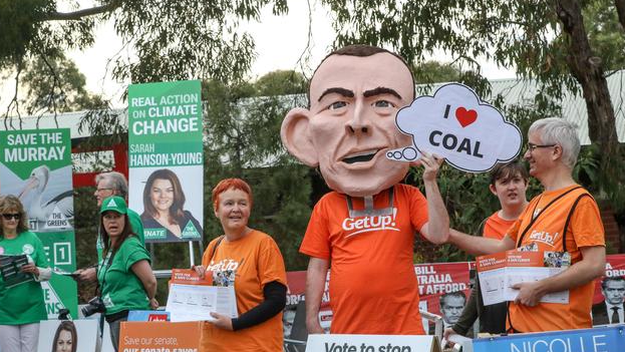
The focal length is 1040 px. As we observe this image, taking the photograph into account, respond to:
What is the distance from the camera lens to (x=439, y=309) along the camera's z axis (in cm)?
973

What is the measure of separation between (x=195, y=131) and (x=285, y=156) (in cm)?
351

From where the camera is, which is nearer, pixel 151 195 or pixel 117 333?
pixel 117 333

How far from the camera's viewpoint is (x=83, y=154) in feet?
49.0

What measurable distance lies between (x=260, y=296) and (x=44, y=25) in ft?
29.0

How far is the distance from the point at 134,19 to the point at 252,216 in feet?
10.0

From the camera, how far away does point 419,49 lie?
11.6 meters

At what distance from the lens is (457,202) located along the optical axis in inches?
482

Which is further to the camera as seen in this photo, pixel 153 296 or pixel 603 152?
pixel 603 152

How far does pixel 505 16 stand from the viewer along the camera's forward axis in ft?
36.5

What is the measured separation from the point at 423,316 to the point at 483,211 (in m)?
5.18

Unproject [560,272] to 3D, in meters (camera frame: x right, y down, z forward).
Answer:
(1.23, 0.48, 5.14)

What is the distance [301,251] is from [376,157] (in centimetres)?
70

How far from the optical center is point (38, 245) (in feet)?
27.8

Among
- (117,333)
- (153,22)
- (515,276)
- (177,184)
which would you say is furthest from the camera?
(153,22)

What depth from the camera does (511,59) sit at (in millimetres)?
10997

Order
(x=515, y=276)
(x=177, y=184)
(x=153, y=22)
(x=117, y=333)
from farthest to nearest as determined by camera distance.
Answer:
(x=153, y=22) > (x=177, y=184) > (x=117, y=333) > (x=515, y=276)

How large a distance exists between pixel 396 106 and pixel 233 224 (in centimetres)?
118

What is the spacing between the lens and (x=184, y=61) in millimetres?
13269

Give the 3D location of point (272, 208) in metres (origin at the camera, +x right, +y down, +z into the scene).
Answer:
(-0.55, 0.44, 14.16)

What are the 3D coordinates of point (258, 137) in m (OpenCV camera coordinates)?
(-0.69, -0.49, 13.29)

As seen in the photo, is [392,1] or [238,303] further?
[392,1]

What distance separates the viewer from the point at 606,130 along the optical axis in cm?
1144
